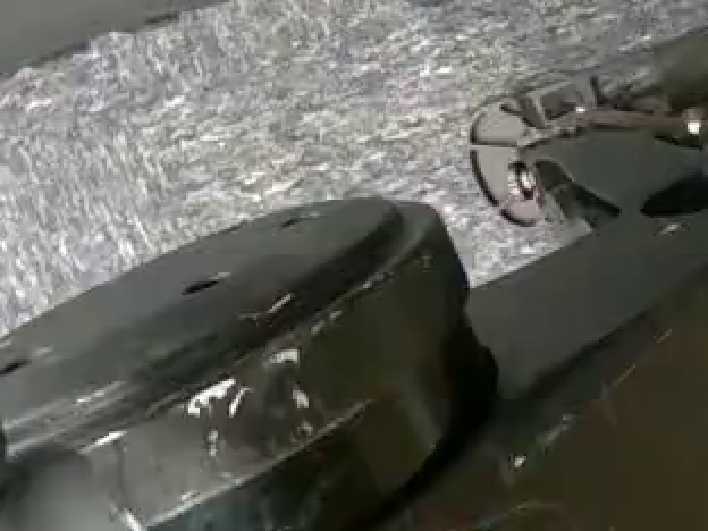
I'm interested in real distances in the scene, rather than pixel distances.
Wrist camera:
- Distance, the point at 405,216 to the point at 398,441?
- Straight line: 1.9 in.
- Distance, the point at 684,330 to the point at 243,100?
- Straight line: 25.4 in.
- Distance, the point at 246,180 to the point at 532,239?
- Straight line: 9.8 in.
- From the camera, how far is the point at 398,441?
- About 6.9 in.
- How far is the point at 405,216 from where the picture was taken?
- Roughly 7.9 in.
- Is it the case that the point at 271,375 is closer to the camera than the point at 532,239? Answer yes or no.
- yes
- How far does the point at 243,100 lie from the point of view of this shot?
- The depth is 32.2 in.
